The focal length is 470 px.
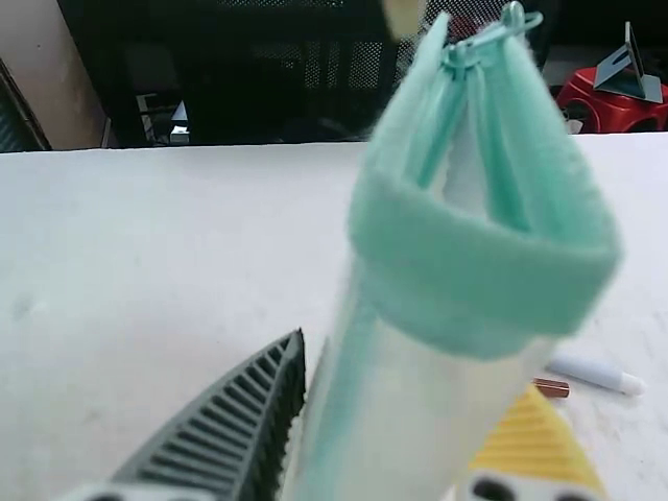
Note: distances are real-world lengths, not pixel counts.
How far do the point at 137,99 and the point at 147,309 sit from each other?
3.861 ft

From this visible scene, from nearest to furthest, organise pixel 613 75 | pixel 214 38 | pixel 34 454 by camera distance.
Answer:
1. pixel 34 454
2. pixel 214 38
3. pixel 613 75

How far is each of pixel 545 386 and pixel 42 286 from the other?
34.0 cm

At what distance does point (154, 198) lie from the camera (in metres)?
0.413

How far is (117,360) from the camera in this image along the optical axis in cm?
29.1

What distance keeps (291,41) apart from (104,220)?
303 mm

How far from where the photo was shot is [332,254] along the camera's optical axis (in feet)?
1.220

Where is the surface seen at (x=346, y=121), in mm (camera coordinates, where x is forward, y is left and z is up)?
(634, -16, 172)

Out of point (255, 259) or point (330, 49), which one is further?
point (330, 49)

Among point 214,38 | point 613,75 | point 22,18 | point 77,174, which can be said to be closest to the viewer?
point 77,174

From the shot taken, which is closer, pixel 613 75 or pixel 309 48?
pixel 309 48

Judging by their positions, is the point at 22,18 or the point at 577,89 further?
the point at 577,89

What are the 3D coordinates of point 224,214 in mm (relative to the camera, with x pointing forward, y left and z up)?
(403, 93, 30)

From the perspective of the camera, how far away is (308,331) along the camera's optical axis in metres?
0.314

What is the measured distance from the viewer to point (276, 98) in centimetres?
60.9

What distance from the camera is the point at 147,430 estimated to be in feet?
0.850

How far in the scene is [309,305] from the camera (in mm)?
332

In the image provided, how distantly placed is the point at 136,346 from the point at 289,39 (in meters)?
0.397

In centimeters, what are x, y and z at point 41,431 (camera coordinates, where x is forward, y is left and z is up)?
(25.5, 15.8, -9.8)

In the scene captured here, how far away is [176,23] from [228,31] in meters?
0.057

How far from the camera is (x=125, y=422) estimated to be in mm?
262

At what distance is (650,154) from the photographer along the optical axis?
0.523m

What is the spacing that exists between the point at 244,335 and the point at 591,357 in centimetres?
22.8
